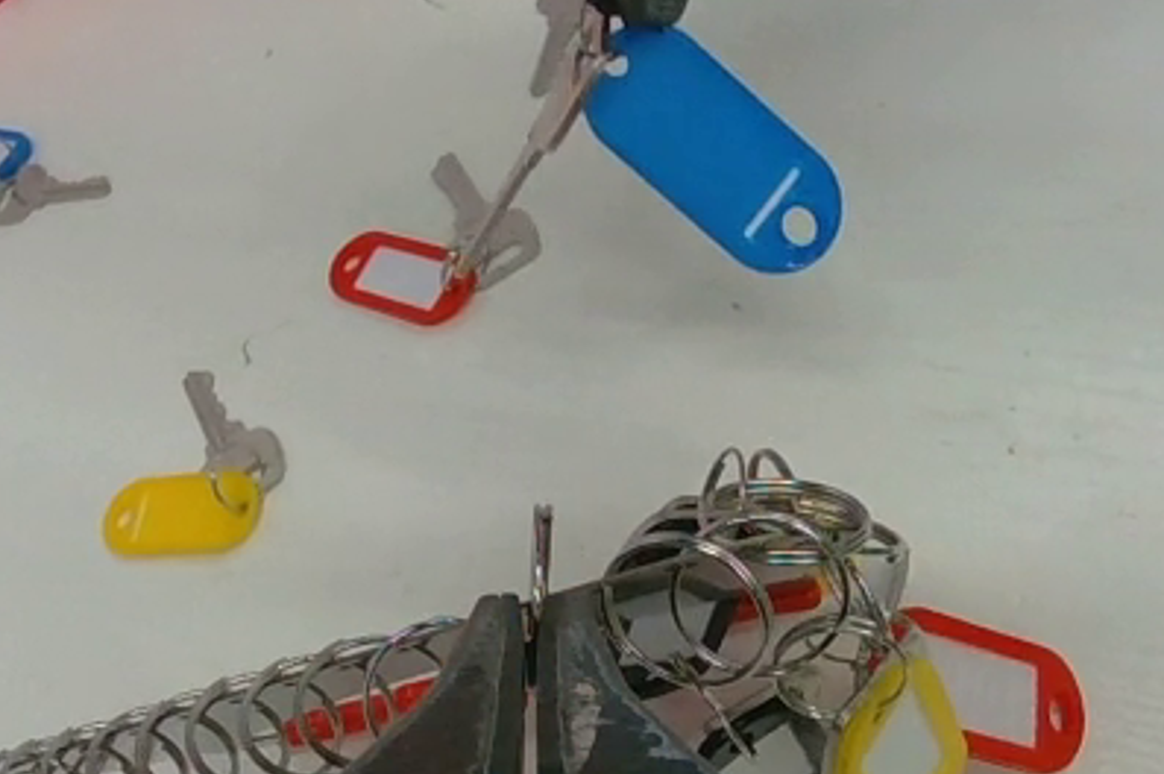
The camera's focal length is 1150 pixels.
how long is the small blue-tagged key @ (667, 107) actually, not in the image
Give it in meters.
0.045 meters.
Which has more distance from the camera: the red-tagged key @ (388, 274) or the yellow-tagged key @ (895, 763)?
The red-tagged key.
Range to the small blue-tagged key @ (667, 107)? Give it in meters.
0.176 meters.
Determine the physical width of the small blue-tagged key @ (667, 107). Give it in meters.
0.021 meters.
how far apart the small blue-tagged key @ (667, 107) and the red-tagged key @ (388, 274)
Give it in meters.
0.147 meters.
